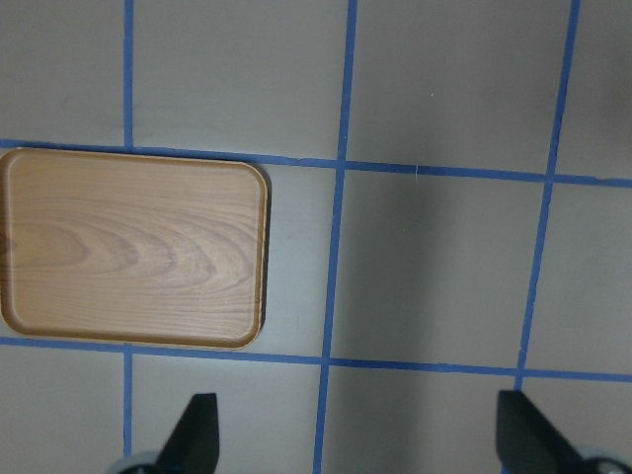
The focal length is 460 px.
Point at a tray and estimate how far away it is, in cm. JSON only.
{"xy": [133, 248], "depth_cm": 53.5}
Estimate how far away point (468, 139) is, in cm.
51.9
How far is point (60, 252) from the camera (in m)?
0.54
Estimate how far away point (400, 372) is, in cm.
56.4
